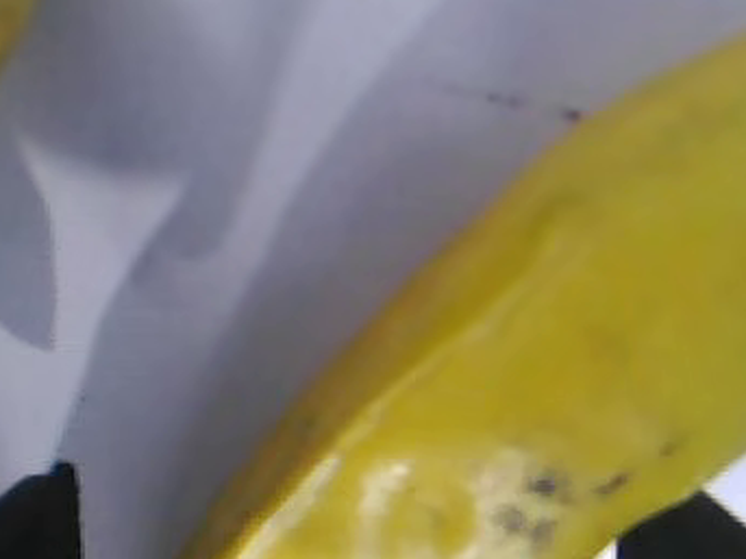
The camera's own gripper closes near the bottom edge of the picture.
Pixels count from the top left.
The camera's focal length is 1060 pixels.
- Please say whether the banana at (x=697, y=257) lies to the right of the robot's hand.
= Yep
